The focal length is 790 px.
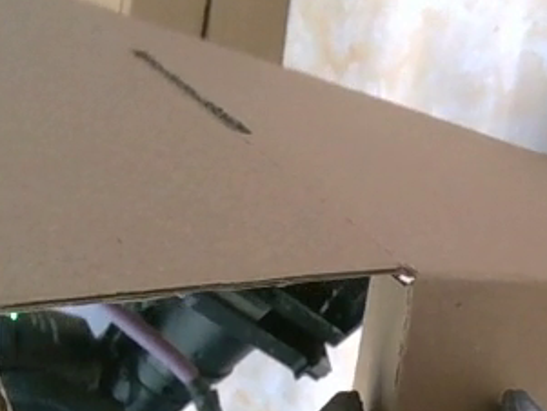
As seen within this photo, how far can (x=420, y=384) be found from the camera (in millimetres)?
131

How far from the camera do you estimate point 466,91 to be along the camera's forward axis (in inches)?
18.16

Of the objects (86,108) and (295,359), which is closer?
(86,108)

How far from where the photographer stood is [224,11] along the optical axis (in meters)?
0.57

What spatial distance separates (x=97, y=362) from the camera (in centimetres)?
38.5

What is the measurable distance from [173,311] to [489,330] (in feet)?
0.86

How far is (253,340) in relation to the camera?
378mm

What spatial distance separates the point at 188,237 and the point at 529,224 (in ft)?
0.32

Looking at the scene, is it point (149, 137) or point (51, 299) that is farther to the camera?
point (149, 137)

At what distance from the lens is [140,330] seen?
15.10 inches

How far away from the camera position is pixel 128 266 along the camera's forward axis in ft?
0.39

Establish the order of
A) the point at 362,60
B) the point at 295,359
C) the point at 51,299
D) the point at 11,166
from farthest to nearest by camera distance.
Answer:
1. the point at 362,60
2. the point at 295,359
3. the point at 11,166
4. the point at 51,299

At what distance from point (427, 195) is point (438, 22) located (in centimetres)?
32.2

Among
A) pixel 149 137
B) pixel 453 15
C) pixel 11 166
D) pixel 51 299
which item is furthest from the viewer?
pixel 453 15

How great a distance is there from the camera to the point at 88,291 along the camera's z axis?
0.361ft

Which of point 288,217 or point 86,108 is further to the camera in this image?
point 86,108

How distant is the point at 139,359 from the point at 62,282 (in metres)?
0.29

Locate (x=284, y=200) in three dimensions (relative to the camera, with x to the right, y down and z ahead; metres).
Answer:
(0.003, -0.001, 0.155)

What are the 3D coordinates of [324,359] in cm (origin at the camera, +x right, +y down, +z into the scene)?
(2.6, 7.7, 39.5)

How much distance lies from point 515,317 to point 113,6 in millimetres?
439

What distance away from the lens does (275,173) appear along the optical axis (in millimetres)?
169

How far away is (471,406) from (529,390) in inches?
0.65

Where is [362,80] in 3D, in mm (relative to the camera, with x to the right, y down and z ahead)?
(61, -83, 538)
